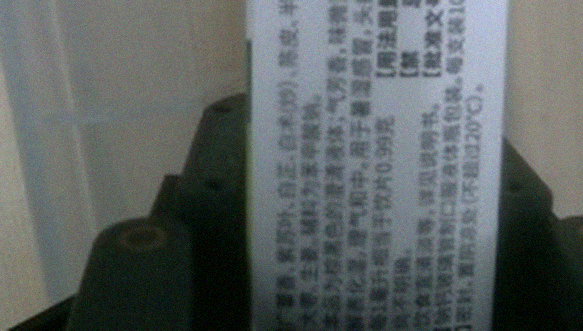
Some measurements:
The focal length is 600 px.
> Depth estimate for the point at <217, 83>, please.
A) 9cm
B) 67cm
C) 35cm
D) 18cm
D
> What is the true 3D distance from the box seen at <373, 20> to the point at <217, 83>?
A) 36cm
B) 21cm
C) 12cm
C
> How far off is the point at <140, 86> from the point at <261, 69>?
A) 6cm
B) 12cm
B
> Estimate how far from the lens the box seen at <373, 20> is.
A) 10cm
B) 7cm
B
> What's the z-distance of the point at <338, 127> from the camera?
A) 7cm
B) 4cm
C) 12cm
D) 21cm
A
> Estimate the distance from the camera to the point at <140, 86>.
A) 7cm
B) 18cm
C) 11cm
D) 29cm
B
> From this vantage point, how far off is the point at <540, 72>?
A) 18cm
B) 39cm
A
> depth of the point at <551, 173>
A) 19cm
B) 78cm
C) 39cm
A
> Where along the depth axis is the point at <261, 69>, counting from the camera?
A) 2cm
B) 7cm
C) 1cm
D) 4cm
B
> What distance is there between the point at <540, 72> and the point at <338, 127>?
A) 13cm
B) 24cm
A
